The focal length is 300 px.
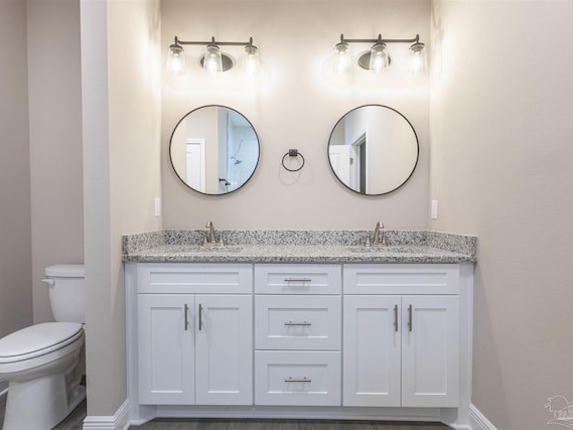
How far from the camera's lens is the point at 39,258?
1.99 metres

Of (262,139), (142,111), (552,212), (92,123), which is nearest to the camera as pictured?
(552,212)

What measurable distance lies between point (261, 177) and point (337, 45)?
3.20 feet

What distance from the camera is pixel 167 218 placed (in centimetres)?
206

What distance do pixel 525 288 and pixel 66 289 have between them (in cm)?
234

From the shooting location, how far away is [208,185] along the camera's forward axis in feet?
6.76

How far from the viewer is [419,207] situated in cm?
208

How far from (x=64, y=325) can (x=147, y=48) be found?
1.67 m

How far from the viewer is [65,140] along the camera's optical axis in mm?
1982

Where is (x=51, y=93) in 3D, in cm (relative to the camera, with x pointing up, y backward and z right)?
(81, -197, -157)

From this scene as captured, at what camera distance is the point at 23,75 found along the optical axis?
1.92 m

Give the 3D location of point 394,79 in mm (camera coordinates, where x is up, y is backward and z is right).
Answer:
(924, -2064, 730)

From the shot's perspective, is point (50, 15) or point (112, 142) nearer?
point (112, 142)

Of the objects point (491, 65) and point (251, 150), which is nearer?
point (491, 65)

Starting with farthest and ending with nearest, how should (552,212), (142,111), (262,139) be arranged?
(262,139)
(142,111)
(552,212)

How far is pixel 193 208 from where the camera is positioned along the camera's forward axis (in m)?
2.07

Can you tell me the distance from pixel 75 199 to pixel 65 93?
71 cm

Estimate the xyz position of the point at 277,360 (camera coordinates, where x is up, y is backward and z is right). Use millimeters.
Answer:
(-749, -1554, -48)

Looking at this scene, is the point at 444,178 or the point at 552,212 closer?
the point at 552,212

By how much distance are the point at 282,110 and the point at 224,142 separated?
457 mm

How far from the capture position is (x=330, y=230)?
2065mm

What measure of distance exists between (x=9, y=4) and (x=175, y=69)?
1075 millimetres

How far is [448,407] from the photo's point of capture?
158 centimetres
